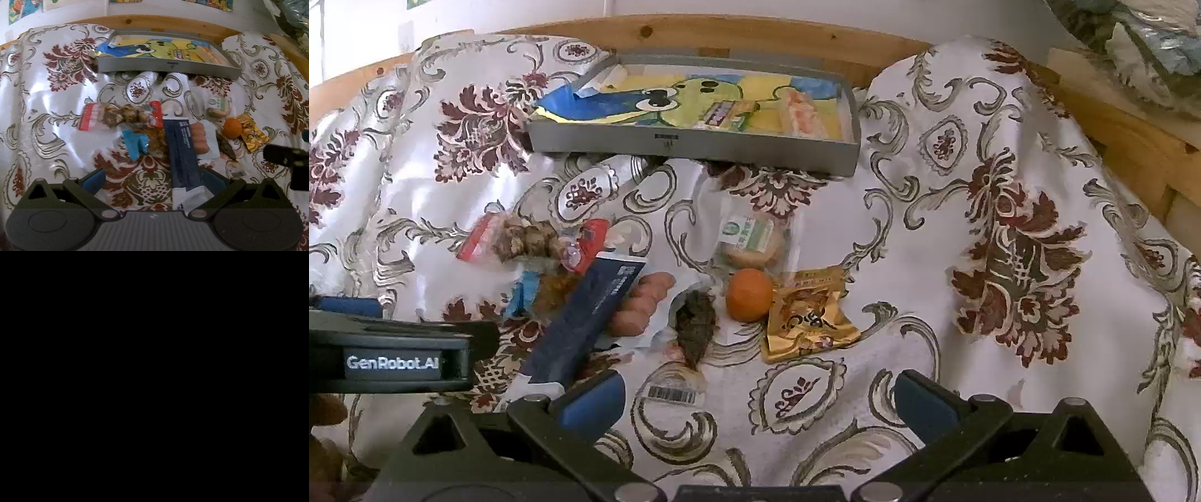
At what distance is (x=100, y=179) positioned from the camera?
117 millimetres

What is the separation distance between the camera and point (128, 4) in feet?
1.490

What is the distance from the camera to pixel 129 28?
465mm

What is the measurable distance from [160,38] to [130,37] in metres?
0.105

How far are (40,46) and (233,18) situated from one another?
2.449ft

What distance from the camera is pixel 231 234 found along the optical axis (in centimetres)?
4.0

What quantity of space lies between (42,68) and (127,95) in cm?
19.9

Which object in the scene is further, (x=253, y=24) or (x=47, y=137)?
(x=253, y=24)

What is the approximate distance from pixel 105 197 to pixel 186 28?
1.918 feet

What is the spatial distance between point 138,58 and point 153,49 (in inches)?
6.03

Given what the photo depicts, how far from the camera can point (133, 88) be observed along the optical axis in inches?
11.73

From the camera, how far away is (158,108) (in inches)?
10.69

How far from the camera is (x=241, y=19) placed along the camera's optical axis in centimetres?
49.8

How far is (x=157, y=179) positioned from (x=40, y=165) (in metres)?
0.152

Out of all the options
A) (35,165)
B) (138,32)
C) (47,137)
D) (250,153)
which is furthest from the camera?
(138,32)

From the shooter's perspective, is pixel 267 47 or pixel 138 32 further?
pixel 138 32

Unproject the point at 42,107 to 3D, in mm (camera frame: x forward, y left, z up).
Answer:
(198, 183, 31)

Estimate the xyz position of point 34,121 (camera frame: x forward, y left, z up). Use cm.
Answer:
(17.1, 17.4, 0.9)

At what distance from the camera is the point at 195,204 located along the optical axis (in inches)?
5.74

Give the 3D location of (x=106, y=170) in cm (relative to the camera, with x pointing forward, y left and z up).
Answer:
(18.3, 6.2, -5.7)

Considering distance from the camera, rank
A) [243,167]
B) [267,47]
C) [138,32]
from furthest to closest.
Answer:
[138,32]
[267,47]
[243,167]

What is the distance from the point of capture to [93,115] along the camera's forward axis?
246 mm

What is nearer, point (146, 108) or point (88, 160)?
point (88, 160)
